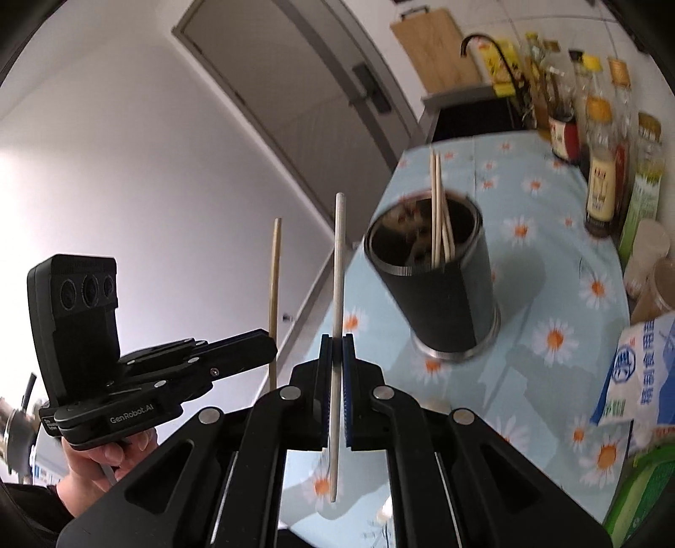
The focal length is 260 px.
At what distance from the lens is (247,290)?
1.49 m

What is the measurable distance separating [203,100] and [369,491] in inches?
71.61

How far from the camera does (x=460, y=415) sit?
0.07 meters

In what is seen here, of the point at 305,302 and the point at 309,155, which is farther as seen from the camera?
the point at 305,302

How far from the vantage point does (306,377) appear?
0.09 metres

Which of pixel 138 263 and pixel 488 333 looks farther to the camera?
pixel 138 263

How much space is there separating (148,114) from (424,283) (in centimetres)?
157.9

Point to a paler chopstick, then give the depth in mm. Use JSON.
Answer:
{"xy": [340, 253], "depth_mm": 127}

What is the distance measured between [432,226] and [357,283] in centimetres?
22.9

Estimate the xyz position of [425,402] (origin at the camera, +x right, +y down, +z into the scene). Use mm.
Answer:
(103, 140, 258)

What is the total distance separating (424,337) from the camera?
26.2 cm

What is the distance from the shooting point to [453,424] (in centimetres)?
6.4

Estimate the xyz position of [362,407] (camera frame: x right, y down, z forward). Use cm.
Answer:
(0.9, 4.2, 7.7)

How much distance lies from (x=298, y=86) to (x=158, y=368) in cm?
142.3

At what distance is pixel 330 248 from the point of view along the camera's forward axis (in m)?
2.05

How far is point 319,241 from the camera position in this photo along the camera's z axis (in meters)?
1.95

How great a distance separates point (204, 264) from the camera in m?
1.28

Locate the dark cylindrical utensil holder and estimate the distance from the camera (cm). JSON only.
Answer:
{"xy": [439, 287], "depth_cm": 18.3}

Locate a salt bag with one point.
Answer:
(641, 367)

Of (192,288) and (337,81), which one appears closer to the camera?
(337,81)
